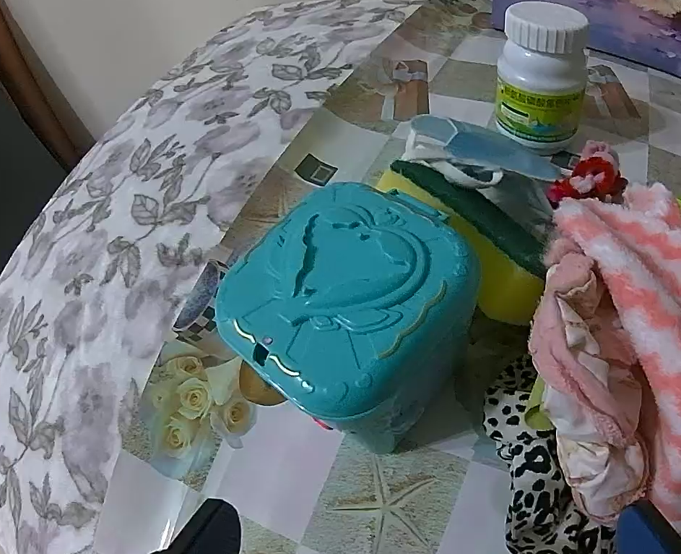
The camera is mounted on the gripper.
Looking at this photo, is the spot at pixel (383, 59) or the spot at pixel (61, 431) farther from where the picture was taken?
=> the spot at pixel (383, 59)
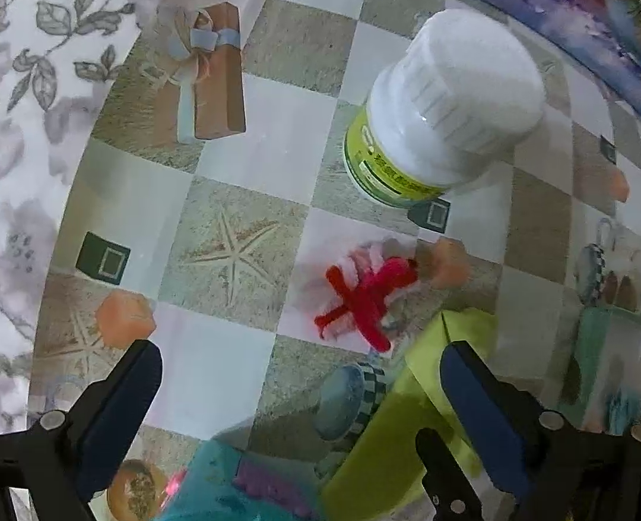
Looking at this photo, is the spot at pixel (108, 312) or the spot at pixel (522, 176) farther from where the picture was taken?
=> the spot at pixel (522, 176)
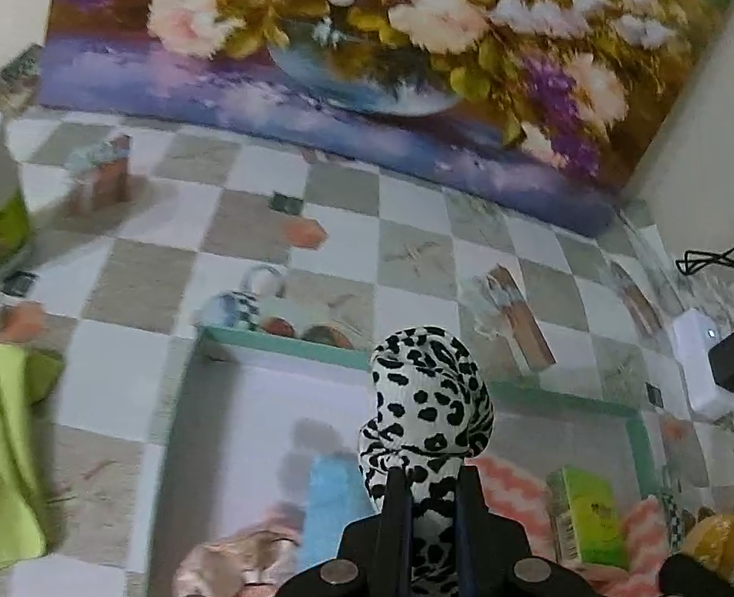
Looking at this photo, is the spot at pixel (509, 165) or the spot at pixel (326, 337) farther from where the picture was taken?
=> the spot at pixel (509, 165)
